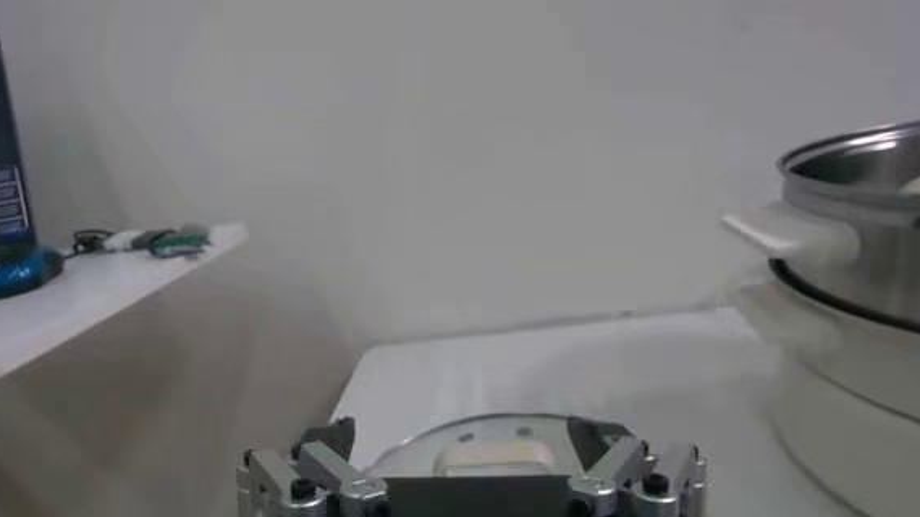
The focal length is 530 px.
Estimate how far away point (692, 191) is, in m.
0.63
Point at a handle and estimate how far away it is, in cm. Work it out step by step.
Location: (791, 235)
Opposite edges: (721, 221), (858, 243)
Span in pixels = sqrt((858 - 721)**2 + (243 - 221)**2) = 139 px
Actual span ~ 8.3 cm
Depth = focal length * actual span / span in pixels = 530 * 8.3 / 139 = 31.6 cm
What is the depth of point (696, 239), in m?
0.65
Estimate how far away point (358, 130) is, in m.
0.65
